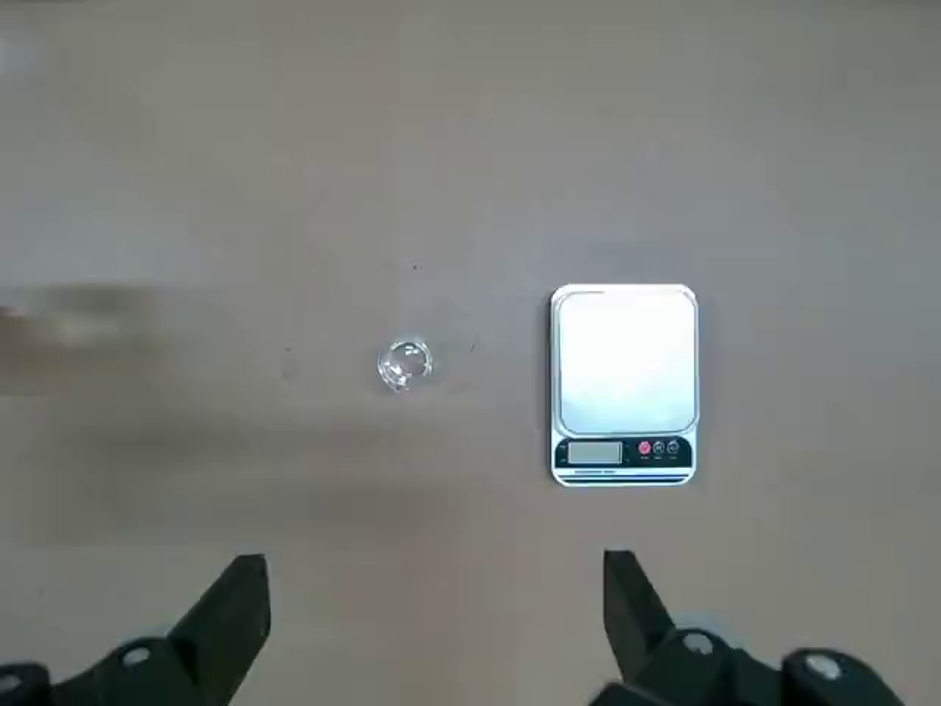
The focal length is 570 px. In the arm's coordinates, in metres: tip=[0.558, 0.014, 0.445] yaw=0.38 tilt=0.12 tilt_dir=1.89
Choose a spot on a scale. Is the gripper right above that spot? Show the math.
Scale: pixel (624, 383)
Spot straight below the gripper: (463, 408)
Error right in the picture: about 0.159 m
Error up in the picture: about 0.027 m
Picture right, in the arm's axes = (cos(yaw), sin(yaw)) = (cos(0.38), sin(0.38)) = (0.929, 0.371)
Picture up, in the arm's axes = (-sin(yaw), cos(yaw)) = (-0.371, 0.929)
Move = error right * picture right + error up * picture up = 0.159 * (0.929, 0.371) + 0.027 * (-0.371, 0.929) = (0.138, 0.084) m
Goal = tip + move = (0.558, 0.014) + (0.138, 0.084) = (0.696, 0.098) m
Distance to move = sqrt(0.138^2 + 0.084^2) = 0.162 m
Lined up (within 0.02 m)? 0.162 >= 0.02, so no
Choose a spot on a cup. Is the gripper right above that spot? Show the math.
Cup: pixel (403, 365)
Spot straight below the gripper: (463, 408)
Error right in the picture: about -0.061 m
Error up in the picture: about 0.045 m
Picture right, in the arm's axes = (cos(yaw), sin(yaw)) = (cos(0.38), sin(0.38)) = (0.929, 0.371)
Picture up, in the arm's axes = (-sin(yaw), cos(yaw)) = (-0.371, 0.929)
Move = error right * picture right + error up * picture up = -0.061 * (0.929, 0.371) + 0.045 * (-0.371, 0.929) = (-0.073, 0.019) m
Goal = tip + move = (0.558, 0.014) + (-0.073, 0.019) = (0.485, 0.033) m
Distance to move = sqrt((-0.073)^2 + 0.019^2) = 0.075 m
Lined up (within 0.02 m)? 0.075 >= 0.02, so no
